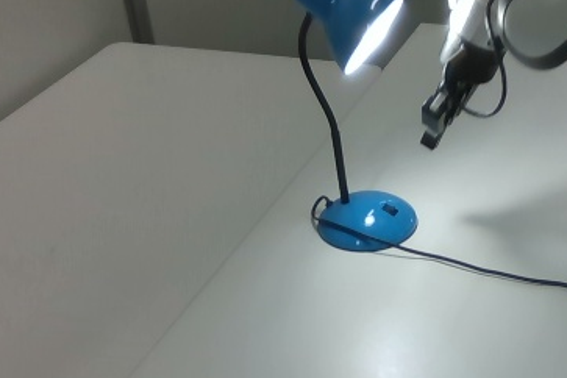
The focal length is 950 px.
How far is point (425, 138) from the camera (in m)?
1.245
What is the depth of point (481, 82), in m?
1.153
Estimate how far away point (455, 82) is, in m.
1.152
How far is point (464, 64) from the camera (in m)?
1.134
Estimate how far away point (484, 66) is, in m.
1.135
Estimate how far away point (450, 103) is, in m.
1.183
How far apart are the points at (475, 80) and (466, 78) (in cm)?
1.2
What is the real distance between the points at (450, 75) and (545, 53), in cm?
19.8
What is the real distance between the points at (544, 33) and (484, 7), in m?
0.142
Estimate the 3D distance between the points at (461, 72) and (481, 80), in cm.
2.8
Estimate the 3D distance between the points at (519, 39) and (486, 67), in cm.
16.6
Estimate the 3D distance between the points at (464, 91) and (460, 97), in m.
0.010
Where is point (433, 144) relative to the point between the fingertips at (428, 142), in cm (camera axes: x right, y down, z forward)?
0.5, 0.4, -1.1
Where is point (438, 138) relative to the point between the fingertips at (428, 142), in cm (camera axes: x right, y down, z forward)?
1.1, -0.3, -2.0
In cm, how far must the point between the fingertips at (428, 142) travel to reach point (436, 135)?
2.8
